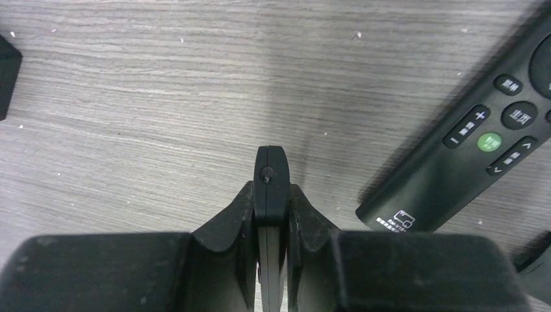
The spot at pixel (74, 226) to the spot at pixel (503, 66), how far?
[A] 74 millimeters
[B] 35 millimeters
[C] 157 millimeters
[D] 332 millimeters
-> D
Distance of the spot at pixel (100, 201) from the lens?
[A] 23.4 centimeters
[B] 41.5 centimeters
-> A
